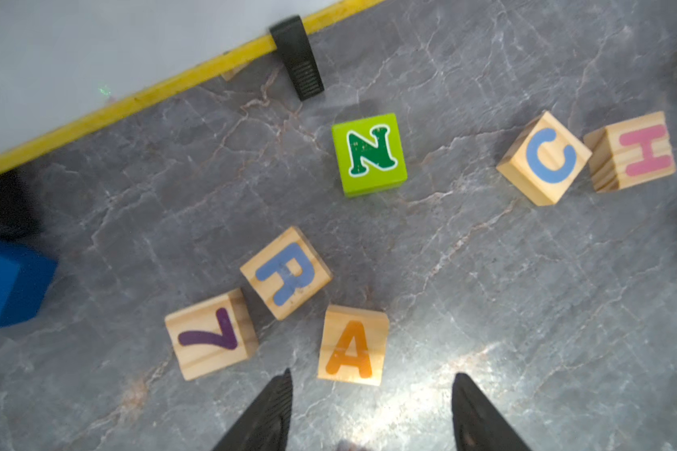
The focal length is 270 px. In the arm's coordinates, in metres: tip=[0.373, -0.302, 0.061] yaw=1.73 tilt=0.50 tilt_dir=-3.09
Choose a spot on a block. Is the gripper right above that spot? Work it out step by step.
Block: pixel (542, 163)
Going straight down, the gripper lands at: (359, 358)
Error right in the picture: about 0.085 m
Error up in the picture: about 0.085 m
Picture right, in the arm's axes = (cos(yaw), sin(yaw)) = (cos(1.73), sin(1.73)) = (-0.159, 0.987)
Picture up, in the arm's axes = (-sin(yaw), cos(yaw)) = (-0.987, -0.159)
Move = error right * picture right + error up * picture up = 0.085 * (-0.159, 0.987) + 0.085 * (-0.987, -0.159) = (-0.097, 0.070) m
Goal = tip + move = (0.373, -0.302) + (-0.097, 0.070) = (0.276, -0.232) m
Length of the move = sqrt((-0.097)^2 + 0.070^2) = 0.120 m
Lined up (within 0.02 m)? 0.120 >= 0.02, so no
